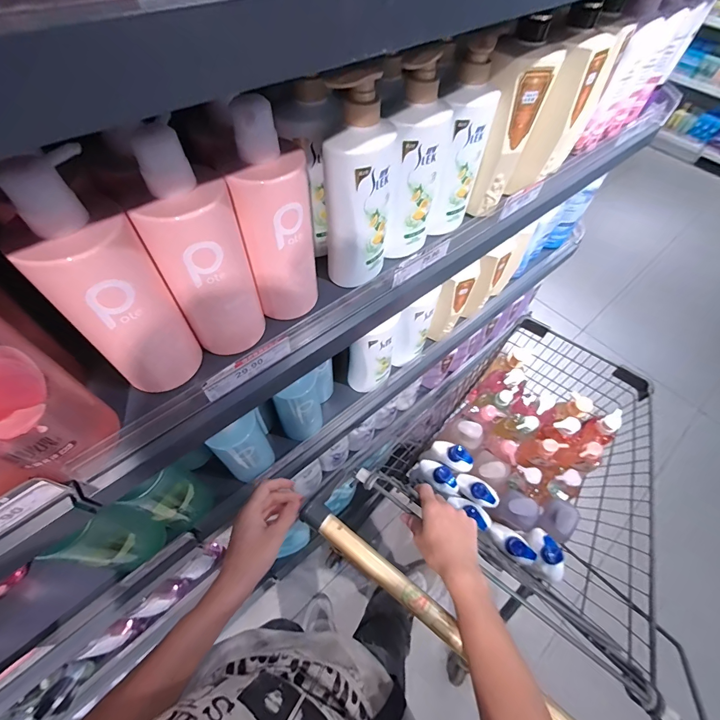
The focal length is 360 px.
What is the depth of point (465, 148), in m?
0.432
